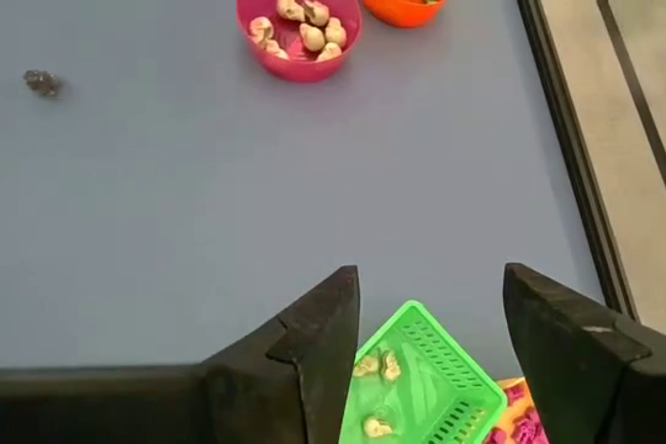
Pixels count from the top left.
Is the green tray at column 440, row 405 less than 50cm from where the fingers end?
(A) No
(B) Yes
B
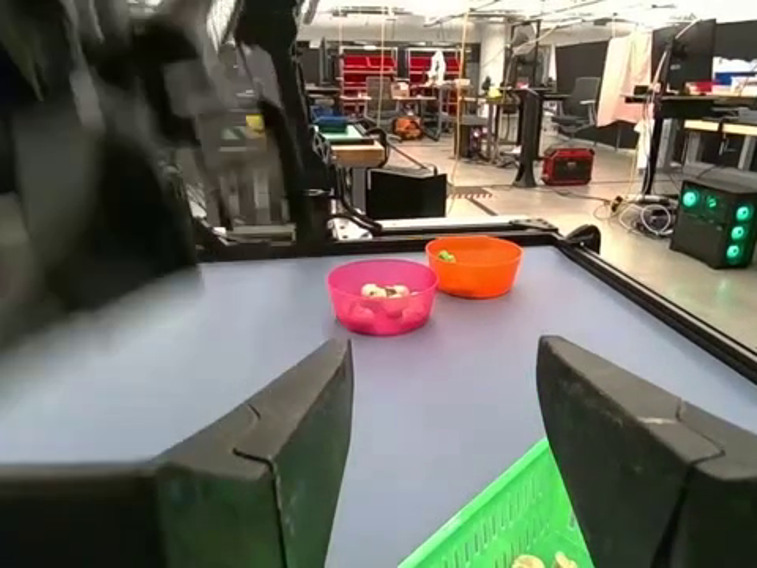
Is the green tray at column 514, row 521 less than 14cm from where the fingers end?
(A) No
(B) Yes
A
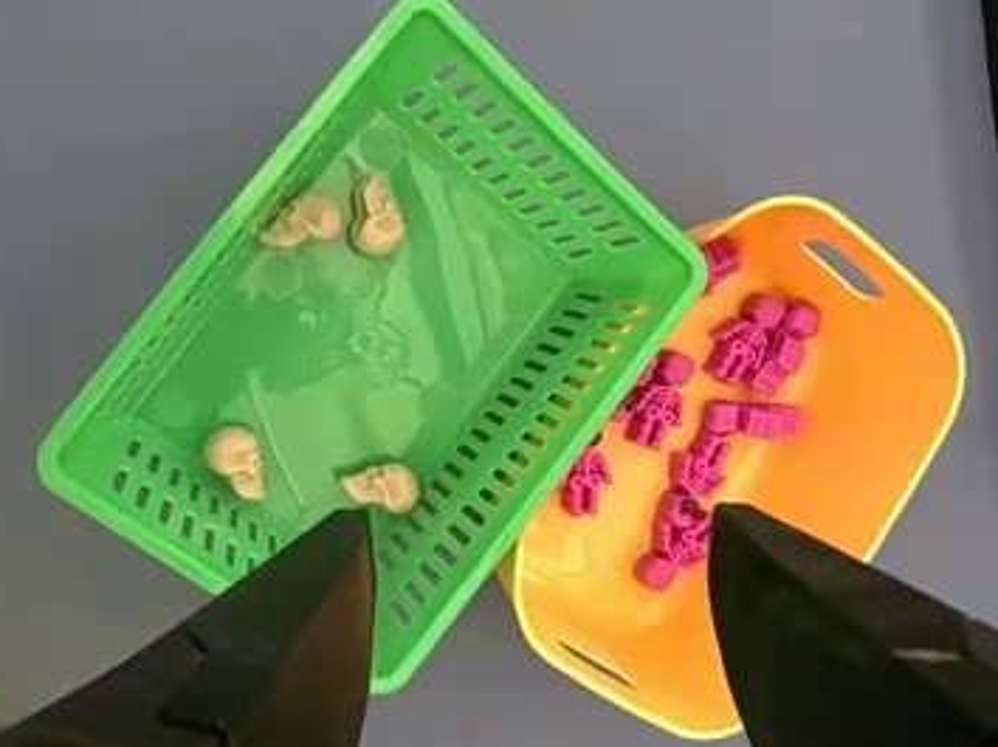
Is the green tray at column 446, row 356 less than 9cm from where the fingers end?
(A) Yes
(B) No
B
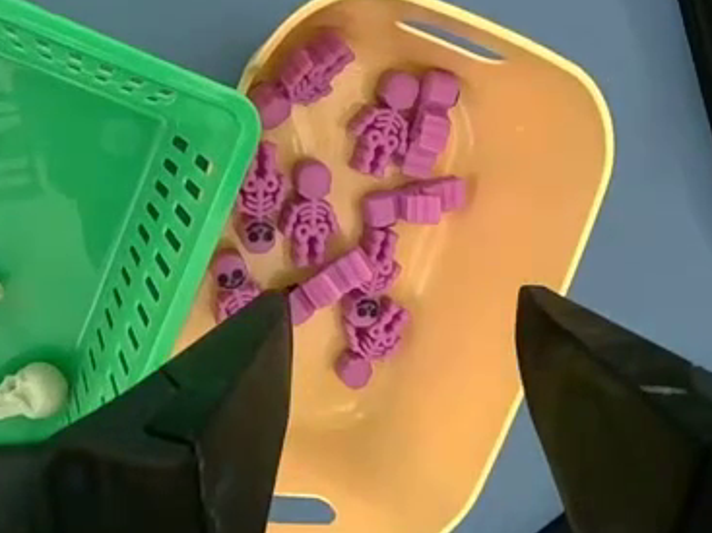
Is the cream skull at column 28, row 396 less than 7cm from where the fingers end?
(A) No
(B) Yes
A
